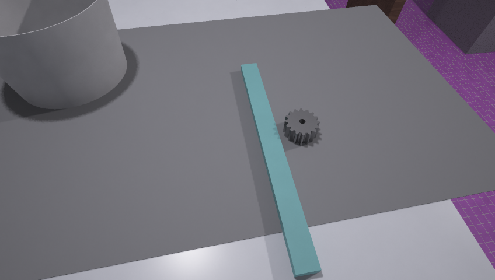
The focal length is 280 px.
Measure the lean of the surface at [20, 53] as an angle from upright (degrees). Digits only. 4
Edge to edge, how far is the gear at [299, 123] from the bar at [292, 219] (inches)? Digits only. 0.4
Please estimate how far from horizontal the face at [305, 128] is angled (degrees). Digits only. 0
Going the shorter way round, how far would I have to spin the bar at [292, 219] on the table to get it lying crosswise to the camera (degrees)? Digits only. 80
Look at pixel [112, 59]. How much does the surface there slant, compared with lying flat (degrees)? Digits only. 85
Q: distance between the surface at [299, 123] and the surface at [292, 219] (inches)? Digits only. 4.7
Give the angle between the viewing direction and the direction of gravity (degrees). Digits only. 37
